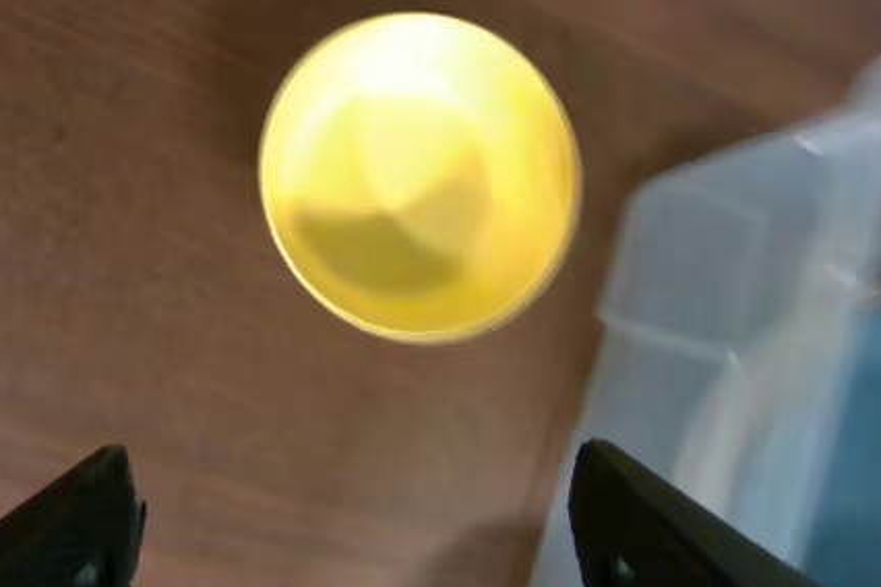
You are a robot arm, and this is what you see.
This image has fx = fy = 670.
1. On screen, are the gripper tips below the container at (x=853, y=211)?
yes
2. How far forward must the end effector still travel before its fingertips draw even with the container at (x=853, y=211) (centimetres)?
9.4
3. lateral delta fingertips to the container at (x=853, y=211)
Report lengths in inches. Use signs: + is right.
+5.2
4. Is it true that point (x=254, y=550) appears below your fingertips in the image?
yes
